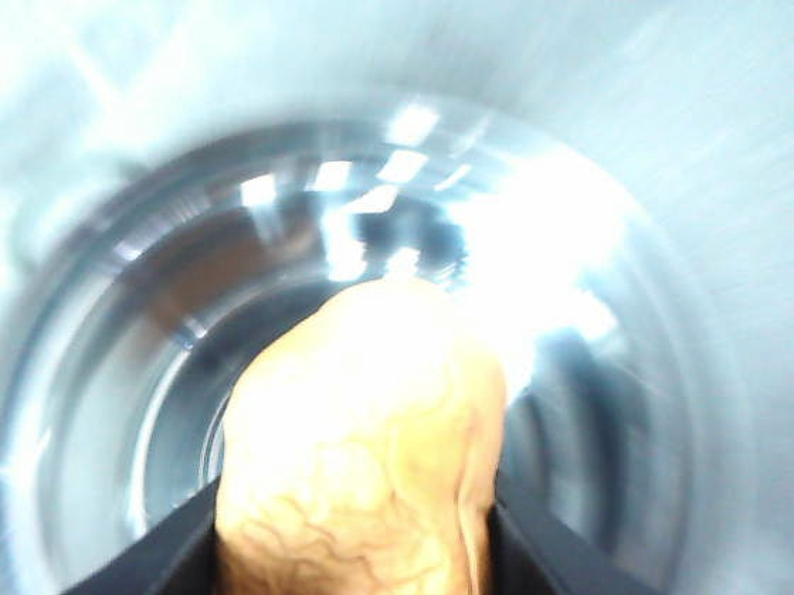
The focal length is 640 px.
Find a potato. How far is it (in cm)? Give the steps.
Location: (363, 418)
Edges: (223, 475), (492, 487)
Apparent size = √((492 − 223)² + (487 − 475)²) = 269 px
Actual size ≈ 4.1 cm
Distance from the camera = focal length × actual size / apparent size = 640 × 4.1 / 269 = 9.8 cm
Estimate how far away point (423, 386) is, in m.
0.10
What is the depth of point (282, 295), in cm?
30.6
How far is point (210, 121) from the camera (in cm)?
40.4
